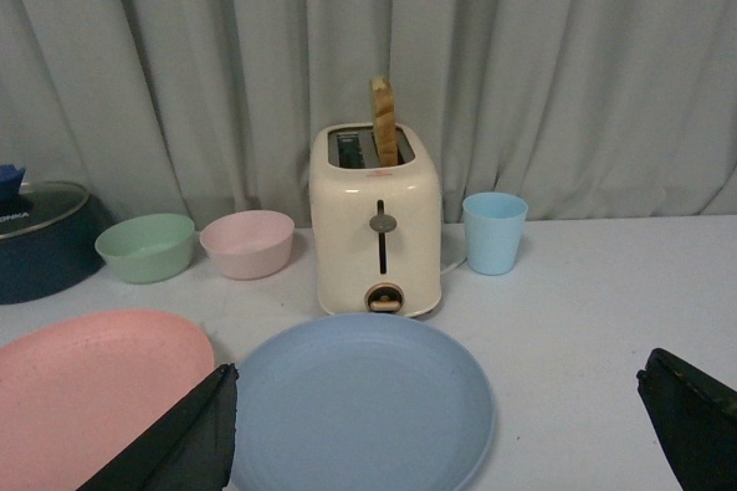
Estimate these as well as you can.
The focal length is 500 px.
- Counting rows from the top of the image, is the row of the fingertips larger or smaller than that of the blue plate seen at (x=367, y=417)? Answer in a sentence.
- The row number is smaller for the fingertips.
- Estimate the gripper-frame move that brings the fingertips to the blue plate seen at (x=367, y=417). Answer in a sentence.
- Move the gripper 1.9 centimetres to the left, 25.9 centimetres down and 21.9 centimetres forward.
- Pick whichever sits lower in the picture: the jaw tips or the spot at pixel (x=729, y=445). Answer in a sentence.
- The spot at pixel (x=729, y=445) is lower in the picture.
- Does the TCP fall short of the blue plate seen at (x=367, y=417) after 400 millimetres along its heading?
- No.
